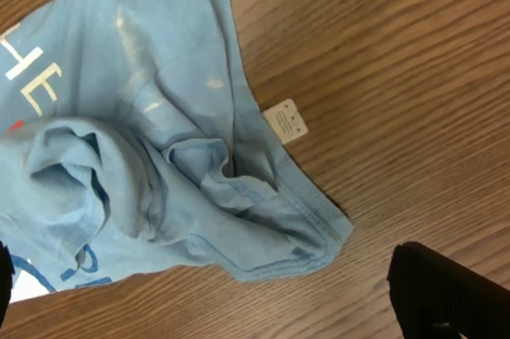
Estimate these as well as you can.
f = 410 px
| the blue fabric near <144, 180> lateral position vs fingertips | Left by 3.3 centimetres |
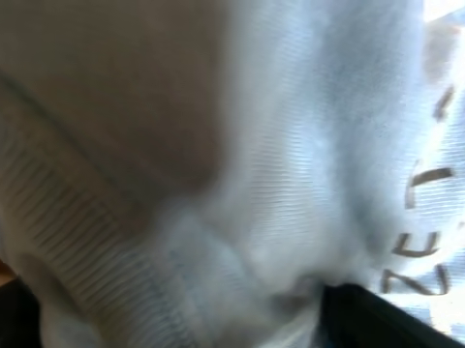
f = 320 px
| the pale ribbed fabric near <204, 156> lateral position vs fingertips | Right by 0.5 centimetres |
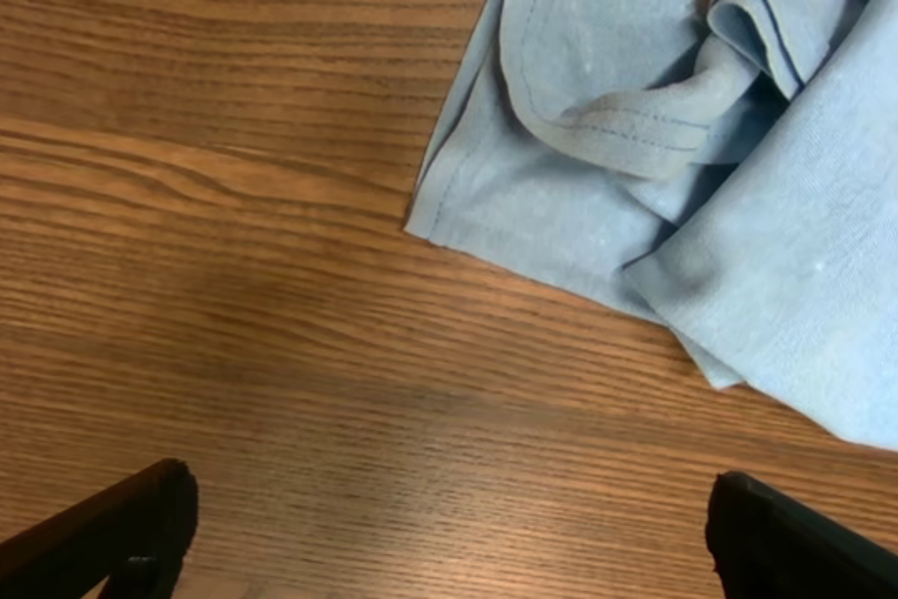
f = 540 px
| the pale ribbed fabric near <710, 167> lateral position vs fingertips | Right by 8.3 centimetres |
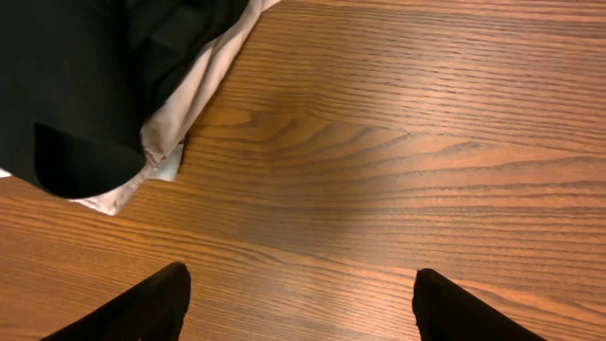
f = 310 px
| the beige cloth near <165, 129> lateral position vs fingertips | Left by 8.8 centimetres |
